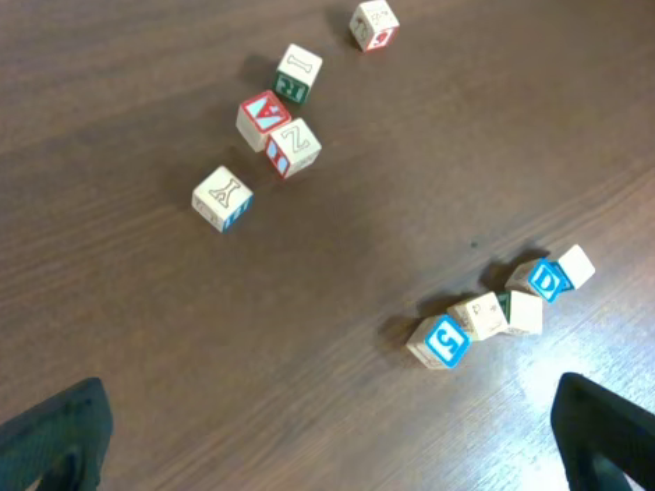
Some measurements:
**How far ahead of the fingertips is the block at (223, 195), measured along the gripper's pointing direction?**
9.0 inches in the pointing direction.

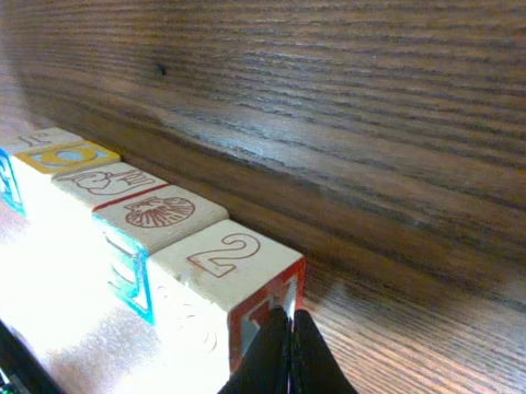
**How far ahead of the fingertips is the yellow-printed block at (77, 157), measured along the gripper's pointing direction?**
2.4 inches in the pointing direction.

